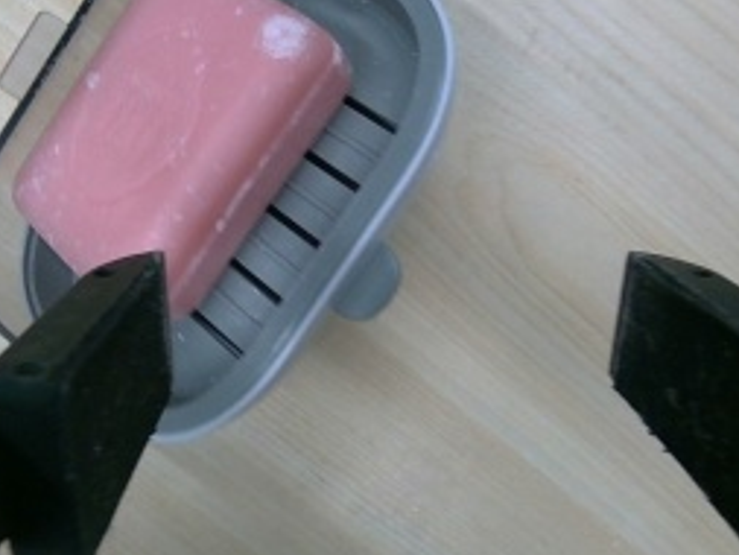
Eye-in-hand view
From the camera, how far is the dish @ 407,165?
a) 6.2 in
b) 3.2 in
a
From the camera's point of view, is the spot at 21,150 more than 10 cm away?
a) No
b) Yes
b
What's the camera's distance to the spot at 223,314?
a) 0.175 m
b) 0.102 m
a
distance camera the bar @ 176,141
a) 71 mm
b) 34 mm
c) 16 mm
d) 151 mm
d
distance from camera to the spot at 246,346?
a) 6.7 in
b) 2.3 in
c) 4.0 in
a
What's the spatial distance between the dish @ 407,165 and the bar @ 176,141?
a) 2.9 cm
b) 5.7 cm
b
